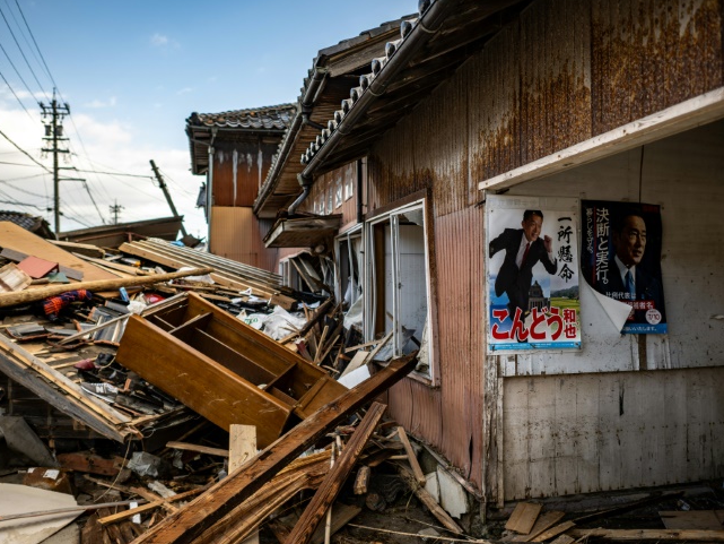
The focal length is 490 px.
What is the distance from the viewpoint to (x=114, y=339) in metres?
7.07

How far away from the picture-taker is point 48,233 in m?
17.9

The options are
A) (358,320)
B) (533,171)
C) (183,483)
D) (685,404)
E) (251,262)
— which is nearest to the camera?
(533,171)

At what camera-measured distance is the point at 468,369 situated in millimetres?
4428

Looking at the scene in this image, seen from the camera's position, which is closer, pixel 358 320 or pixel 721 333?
pixel 721 333

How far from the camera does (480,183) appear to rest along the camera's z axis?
420cm

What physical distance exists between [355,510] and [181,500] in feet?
5.71

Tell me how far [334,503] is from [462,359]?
6.04ft

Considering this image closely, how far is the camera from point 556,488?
13.8 feet

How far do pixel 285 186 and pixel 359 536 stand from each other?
32.6ft

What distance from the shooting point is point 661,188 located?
447cm

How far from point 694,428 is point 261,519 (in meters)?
3.99

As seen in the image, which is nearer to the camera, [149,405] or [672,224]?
[672,224]

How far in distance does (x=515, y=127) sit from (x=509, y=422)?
2.42 m

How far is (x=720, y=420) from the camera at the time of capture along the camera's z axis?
15.0 feet

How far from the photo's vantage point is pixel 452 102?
4.91 metres

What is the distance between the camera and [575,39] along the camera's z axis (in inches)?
125

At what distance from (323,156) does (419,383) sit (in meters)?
3.20

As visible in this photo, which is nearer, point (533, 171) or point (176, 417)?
point (533, 171)

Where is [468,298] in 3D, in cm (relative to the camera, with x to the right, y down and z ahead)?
(97, 24, 447)

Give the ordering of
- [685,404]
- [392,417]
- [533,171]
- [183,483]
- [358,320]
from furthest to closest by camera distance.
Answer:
[358,320], [392,417], [183,483], [685,404], [533,171]

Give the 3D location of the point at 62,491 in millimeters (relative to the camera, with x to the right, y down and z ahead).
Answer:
(-3145, 2303, 5139)

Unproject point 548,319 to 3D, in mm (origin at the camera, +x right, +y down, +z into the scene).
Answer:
(1562, 398, 4077)
